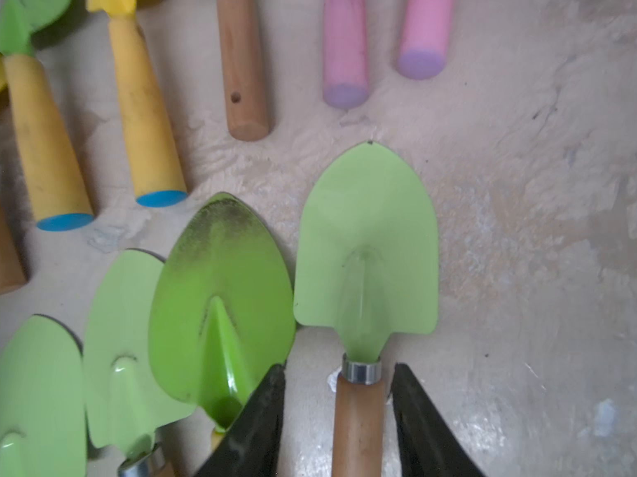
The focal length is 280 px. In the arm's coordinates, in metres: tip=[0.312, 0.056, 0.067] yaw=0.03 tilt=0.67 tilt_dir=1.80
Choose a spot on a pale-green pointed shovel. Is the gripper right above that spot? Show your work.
Pale-green pointed shovel: at (366, 240)
Going straight down, the gripper lands at: (351, 362)
Gap right in the picture ≈ 0.007 m
Gap up in the picture ≈ 0.054 m
Picture right, in the arm's axes = (cos(yaw), sin(yaw)) = (cos(0.03), sin(0.03)) = (1.000, 0.030)
Picture up, in the arm's axes = (-sin(yaw), cos(yaw)) = (-0.030, 1.000)
Move = gap right · picture right + gap up · picture up = 0.007 · (1.000, 0.030) + 0.054 · (-0.030, 1.000) = (0.005, 0.054) m
New position = tip + move = (0.312, 0.056) + (0.005, 0.054) = (0.317, 0.110) m
Distance to move = √(0.005² + 0.054²) = 0.054 m
Lined up (within 0.02 m)? 0.054 ≥ 0.02, so no
